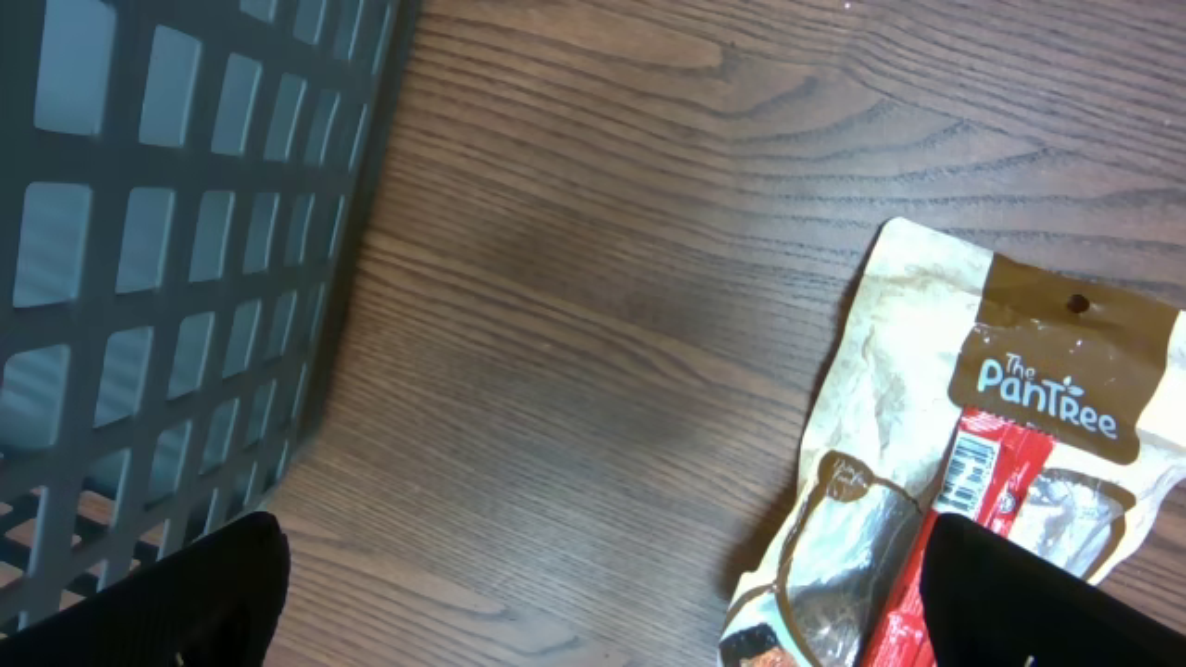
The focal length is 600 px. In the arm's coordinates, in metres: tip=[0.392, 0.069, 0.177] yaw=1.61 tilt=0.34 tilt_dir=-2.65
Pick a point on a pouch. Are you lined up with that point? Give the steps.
Pouch: pixel (981, 445)
Where the gripper would land: (656, 352)
Gap right in the image: about 0.126 m
Gap up in the image: about -0.027 m
Image right, in the arm's axes = (cos(yaw), sin(yaw)) = (cos(1.61), sin(1.61)) = (-0.039, 0.999)
Image up, in the arm's axes = (-sin(yaw), cos(yaw)) = (-0.999, -0.039)
Move = gap right * image right + gap up * image up = 0.126 * (-0.039, 0.999) + (-0.027) * (-0.999, -0.039) = (0.022, 0.127) m
Target = tip + move = (0.392, 0.069) + (0.022, 0.127) = (0.414, 0.196) m
Length of the move = sqrt(0.022^2 + 0.127^2) = 0.129 m
Lined up (within 0.02 m)? 0.129 >= 0.02, so no
